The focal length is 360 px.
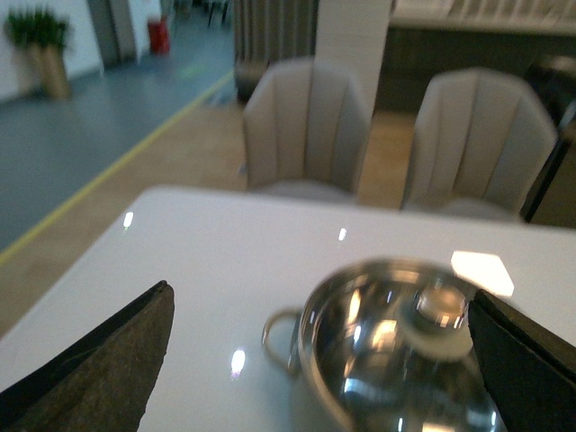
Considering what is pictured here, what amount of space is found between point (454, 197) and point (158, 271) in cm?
123.2

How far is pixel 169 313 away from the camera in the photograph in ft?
0.323

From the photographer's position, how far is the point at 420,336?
1.010 ft

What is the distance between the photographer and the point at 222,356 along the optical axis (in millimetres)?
483

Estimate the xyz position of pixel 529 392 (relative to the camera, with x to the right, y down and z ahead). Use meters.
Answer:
(0.053, 0.037, 0.078)

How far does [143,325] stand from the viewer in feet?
0.268

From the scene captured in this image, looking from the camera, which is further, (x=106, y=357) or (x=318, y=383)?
(x=318, y=383)

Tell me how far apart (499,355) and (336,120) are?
133.9cm

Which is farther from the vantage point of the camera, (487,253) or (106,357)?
(487,253)

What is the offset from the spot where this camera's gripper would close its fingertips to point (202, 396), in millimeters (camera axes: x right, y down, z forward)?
(-112, 192, 335)

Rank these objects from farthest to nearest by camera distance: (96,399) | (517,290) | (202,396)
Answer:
(517,290)
(202,396)
(96,399)

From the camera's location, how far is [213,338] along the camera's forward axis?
510 millimetres

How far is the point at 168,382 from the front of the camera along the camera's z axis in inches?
17.74

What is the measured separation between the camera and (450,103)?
1228 millimetres

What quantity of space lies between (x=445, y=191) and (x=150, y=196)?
3.666 ft

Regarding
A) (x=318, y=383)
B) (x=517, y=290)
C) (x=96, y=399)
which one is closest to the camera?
(x=96, y=399)

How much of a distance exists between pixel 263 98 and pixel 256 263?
2.781 ft

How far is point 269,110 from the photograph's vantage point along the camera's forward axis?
135.0 centimetres

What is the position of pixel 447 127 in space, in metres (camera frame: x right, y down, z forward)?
(0.573, -0.339, 1.280)

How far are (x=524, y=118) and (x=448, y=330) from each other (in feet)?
3.781

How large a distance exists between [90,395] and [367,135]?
51.78 inches

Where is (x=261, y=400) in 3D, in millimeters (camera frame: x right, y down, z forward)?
(-32, 216, 432)

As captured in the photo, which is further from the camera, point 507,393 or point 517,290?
point 517,290

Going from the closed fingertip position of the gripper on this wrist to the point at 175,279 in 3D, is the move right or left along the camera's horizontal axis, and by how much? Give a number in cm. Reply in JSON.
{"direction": "left", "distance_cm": 20.2}

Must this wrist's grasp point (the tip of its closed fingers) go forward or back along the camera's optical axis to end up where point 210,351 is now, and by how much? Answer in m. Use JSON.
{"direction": "forward", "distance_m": 0.390}

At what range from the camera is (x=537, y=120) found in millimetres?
1140

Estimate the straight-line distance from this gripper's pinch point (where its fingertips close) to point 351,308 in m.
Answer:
0.325
